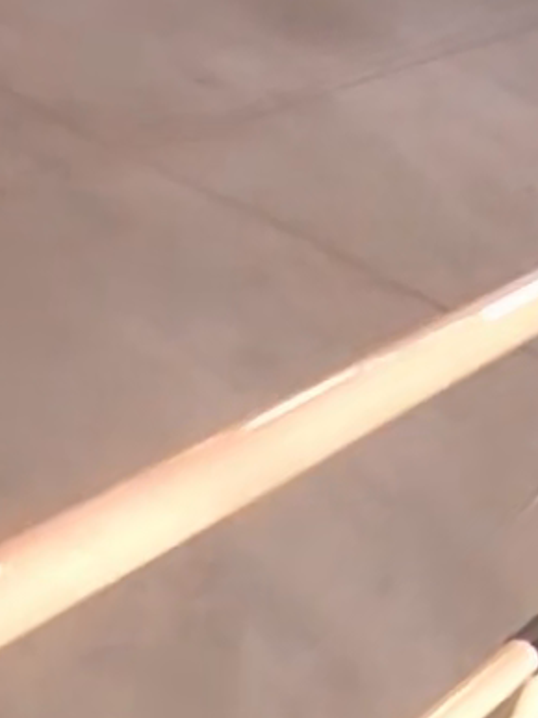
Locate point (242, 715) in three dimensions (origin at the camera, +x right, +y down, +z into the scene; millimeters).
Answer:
(-24, 316, 1084)

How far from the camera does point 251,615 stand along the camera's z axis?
1145 millimetres

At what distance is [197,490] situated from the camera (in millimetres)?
406

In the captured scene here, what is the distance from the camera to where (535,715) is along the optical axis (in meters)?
0.991

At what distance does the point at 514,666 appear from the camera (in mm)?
852

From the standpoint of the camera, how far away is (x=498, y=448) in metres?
1.503

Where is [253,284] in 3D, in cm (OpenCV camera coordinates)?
(-2.6, -11.5, 200.6)

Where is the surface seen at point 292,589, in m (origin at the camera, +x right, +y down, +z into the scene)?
(0.022, 0.217, 1.164)

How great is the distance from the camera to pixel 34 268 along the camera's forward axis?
186.7cm

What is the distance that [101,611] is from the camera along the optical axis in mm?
1091

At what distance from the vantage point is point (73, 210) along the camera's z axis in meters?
1.921

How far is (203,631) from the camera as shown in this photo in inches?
44.15
